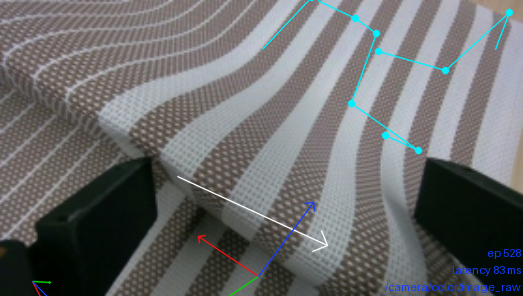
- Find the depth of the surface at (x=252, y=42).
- 16.5 centimeters
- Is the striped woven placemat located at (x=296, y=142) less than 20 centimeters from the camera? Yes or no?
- Yes
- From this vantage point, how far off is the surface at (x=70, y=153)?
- 12.4 centimeters
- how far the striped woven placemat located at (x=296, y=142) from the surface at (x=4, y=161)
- 13.0 centimeters
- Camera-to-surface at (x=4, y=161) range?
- 11.9 centimeters
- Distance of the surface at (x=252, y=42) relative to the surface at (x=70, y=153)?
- 11.5 centimeters
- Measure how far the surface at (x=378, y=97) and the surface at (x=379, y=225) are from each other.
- 8.6 centimeters
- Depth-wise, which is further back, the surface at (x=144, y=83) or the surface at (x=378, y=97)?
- The surface at (x=378, y=97)
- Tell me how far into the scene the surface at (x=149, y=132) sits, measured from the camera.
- 8.8 centimeters
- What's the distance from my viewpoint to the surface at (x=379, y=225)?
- 9.0 centimeters
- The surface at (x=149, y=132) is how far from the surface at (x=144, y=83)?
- 2.4 centimeters
